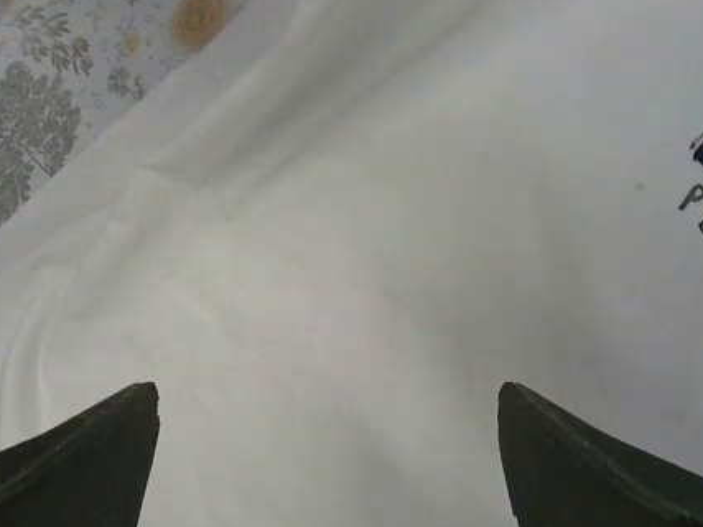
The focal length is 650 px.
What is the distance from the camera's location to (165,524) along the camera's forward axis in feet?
0.98

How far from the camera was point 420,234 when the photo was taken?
10.70 inches

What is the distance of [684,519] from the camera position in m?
0.07

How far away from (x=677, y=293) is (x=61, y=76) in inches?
14.72

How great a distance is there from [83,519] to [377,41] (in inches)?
9.97

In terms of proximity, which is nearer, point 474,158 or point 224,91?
point 474,158

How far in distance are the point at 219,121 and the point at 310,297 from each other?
0.11 m

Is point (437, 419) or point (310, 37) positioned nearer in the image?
point (437, 419)

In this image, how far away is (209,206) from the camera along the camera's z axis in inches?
12.92

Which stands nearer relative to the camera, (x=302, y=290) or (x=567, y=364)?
(x=567, y=364)

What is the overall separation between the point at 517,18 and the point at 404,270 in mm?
112

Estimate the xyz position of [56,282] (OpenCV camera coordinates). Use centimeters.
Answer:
(-16.4, 1.0, 35.3)

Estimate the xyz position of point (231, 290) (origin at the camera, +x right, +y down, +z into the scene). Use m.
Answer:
(-0.058, 0.013, 0.311)

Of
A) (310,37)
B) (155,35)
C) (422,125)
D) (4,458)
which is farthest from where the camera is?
(155,35)

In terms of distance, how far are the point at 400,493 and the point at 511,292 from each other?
90 millimetres

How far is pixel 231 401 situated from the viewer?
297 mm

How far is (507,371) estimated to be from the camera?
0.24 metres

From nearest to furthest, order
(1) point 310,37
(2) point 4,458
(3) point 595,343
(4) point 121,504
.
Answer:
(2) point 4,458 < (4) point 121,504 < (3) point 595,343 < (1) point 310,37

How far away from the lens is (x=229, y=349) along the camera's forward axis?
0.997ft

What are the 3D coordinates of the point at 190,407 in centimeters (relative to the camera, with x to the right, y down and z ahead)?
(-7.8, 7.0, 30.7)

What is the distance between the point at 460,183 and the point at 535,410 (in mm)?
158

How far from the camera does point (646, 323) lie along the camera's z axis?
8.81 inches

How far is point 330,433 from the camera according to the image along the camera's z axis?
0.27 meters
